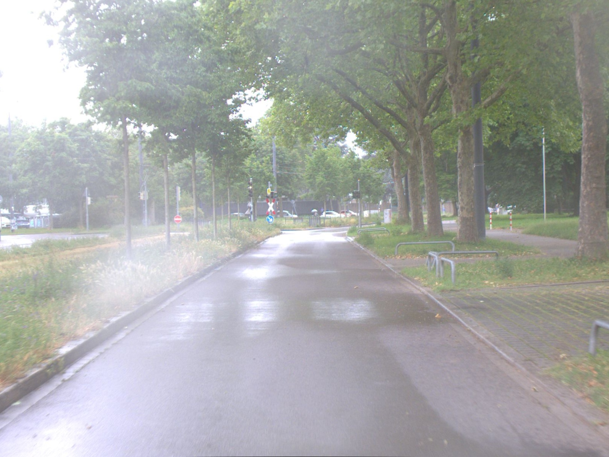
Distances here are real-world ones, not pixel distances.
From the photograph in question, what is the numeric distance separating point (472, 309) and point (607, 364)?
21.8 ft

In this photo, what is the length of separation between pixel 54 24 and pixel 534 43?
1182cm

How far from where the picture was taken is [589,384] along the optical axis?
35.0ft

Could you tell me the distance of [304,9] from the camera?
33.0 metres

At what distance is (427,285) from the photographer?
934 inches

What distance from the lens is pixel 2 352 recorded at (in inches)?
407

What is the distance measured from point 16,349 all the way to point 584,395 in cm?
458

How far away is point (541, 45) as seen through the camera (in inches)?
1328

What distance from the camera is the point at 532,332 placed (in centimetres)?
1503

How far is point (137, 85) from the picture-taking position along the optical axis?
23.5 meters

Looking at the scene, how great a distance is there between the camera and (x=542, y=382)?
11.3 m

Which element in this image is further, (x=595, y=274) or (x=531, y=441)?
(x=595, y=274)

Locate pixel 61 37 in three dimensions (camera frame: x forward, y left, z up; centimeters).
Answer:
(2378, 444, 347)

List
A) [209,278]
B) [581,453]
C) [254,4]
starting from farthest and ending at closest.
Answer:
1. [254,4]
2. [209,278]
3. [581,453]

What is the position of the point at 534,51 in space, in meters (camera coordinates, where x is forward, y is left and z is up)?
(30.08, -5.31, 4.04)

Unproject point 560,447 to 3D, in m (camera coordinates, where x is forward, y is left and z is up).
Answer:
(8.49, -1.66, -1.41)

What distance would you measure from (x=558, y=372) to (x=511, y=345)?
221 centimetres

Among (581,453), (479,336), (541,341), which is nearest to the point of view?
(581,453)

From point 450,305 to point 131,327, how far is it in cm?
538

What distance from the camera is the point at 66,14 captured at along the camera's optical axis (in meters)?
24.2

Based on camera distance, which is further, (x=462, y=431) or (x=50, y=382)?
(x=50, y=382)

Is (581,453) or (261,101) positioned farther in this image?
(261,101)

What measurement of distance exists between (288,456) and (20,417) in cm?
248
